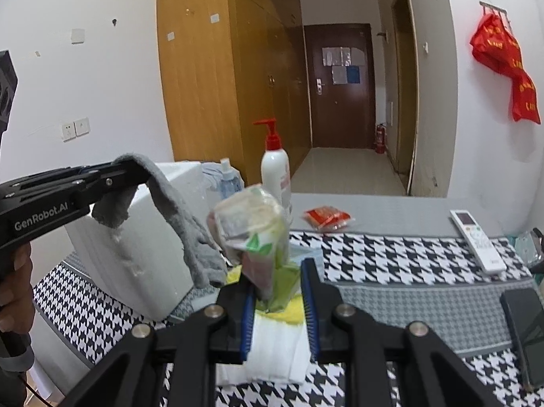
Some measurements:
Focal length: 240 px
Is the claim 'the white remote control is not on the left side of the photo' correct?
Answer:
Yes.
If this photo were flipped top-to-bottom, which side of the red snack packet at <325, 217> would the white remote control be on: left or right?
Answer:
Right.
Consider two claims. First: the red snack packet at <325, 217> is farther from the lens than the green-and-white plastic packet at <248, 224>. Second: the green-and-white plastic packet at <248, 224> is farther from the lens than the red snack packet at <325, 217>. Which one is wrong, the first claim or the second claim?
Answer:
The second claim.
